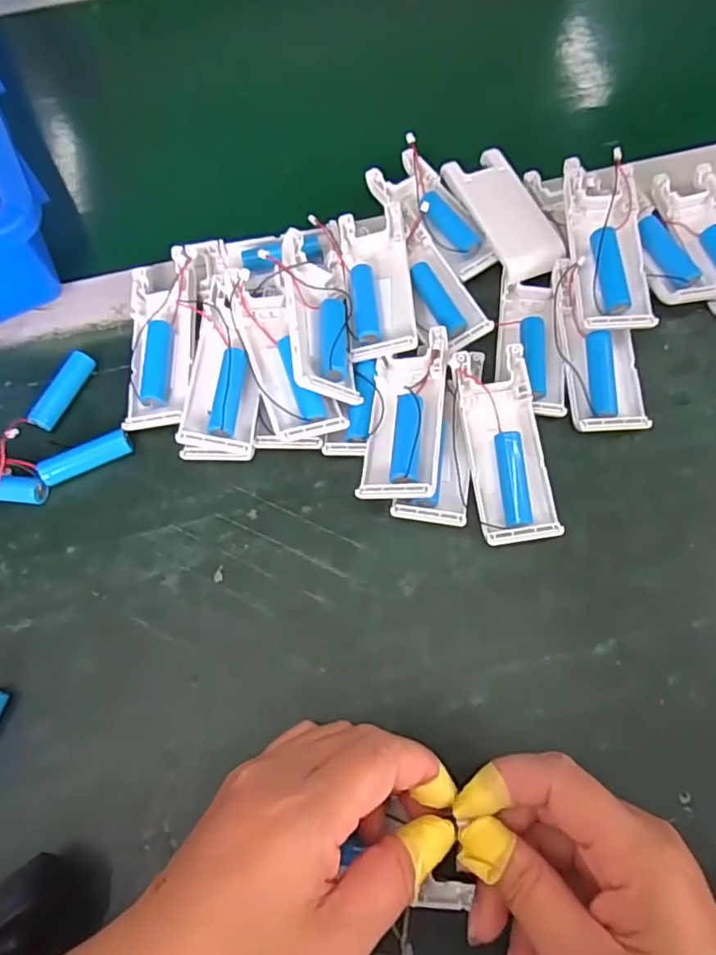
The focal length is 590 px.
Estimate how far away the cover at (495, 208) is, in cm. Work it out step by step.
Opposite edges: (454, 161), (530, 279)
Real size ≈ 8.9 cm
Size in the image = √((530 − 454)² + (279 − 161)²) = 140 px
Depth = focal length × real size / size in the image = 590 × 8.9 / 140 = 37.5 cm
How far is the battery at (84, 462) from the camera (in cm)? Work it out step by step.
Opposite edges: (39, 477), (129, 439)
Real size ≈ 5.4 cm
Size in the image = √((129 − 39)² + (477 − 439)²) = 98 px
Depth = focal length × real size / size in the image = 590 × 5.4 / 98 = 32.5 cm
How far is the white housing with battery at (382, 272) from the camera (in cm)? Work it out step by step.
Opposite edges: (385, 203), (401, 353)
Real size ≈ 9.0 cm
Size in the image = √((401 − 385)² + (353 − 203)²) = 151 px
Depth = focal length × real size / size in the image = 590 × 9.0 / 151 = 35.2 cm
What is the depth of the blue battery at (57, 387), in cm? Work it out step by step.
Opposite edges: (87, 355), (36, 427)
Real size ≈ 5.1 cm
Size in the image = √((87 − 36)² + (427 − 355)²) = 88 px
Depth = focal length × real size / size in the image = 590 × 5.1 / 88 = 34.2 cm
